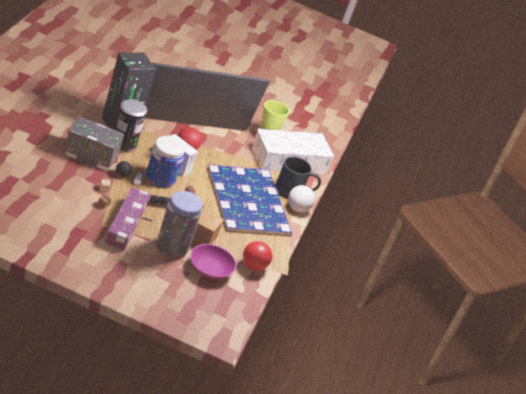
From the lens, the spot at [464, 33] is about 6.0 m away.
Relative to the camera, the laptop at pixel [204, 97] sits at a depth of 2.9 m.
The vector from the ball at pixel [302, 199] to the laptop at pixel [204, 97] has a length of 0.4 m.
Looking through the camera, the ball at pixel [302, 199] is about 2.7 m away.
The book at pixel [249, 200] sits 2.7 m from the camera.
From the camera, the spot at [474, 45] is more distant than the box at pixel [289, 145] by 3.1 m.
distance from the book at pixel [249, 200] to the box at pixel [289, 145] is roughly 0.2 m
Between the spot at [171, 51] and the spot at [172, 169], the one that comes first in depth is the spot at [172, 169].
